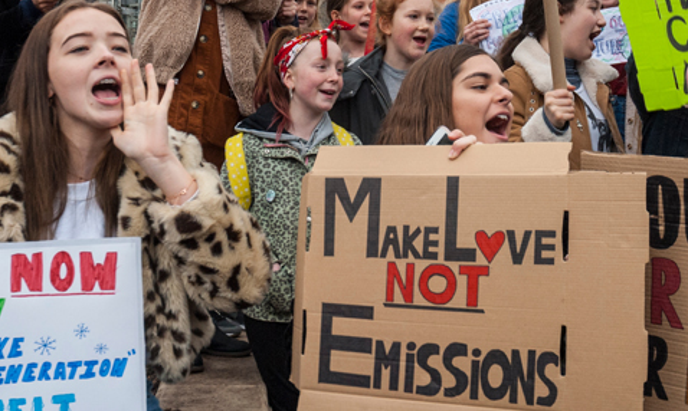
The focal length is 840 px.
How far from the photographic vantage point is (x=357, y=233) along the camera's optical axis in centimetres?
202

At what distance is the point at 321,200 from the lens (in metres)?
2.06

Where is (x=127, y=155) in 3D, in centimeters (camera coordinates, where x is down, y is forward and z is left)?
(-14, 236, 60)

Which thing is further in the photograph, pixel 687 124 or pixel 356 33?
pixel 356 33

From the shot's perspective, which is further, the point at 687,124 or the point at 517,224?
the point at 687,124

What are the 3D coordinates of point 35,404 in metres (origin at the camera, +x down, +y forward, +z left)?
(0.48, 2.10, 0.74)

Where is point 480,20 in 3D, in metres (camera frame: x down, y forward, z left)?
(-0.98, 4.38, -0.72)

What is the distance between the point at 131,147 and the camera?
2305mm

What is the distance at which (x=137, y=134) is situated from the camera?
2319 mm

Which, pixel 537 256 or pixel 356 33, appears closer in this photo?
pixel 537 256

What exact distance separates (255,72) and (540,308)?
9.46 feet

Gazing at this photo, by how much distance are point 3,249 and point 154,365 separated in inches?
20.5

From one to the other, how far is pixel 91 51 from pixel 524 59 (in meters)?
1.82

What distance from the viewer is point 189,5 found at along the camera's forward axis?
422 cm

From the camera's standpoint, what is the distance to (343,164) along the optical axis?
208cm

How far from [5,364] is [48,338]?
0.37 ft

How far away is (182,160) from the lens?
97.3 inches

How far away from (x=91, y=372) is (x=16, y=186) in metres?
0.60

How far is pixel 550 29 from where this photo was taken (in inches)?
97.6

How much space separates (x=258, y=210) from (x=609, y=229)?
173 centimetres

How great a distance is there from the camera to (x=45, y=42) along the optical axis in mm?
2519

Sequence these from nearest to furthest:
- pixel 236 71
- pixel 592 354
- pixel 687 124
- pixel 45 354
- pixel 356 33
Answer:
1. pixel 592 354
2. pixel 45 354
3. pixel 687 124
4. pixel 236 71
5. pixel 356 33

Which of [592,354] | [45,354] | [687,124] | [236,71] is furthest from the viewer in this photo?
[236,71]
